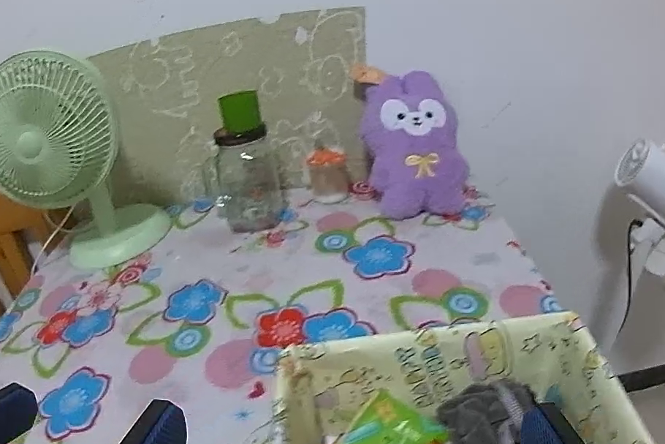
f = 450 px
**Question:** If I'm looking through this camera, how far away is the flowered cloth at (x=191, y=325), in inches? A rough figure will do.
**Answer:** Roughly 18 inches.

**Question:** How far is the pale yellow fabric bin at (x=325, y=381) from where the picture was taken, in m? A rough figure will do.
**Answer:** 0.28 meters, roughly.

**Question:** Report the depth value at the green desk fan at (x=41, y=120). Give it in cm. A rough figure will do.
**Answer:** Depth: 40 centimeters.

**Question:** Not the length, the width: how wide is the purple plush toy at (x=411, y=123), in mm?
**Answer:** I'd estimate 124 millimeters.

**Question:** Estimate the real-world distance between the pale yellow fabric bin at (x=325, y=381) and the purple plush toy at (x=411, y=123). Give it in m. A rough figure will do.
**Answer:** About 0.41 meters apart.

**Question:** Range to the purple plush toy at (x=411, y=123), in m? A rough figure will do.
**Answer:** The camera is 0.57 meters from the purple plush toy at (x=411, y=123).

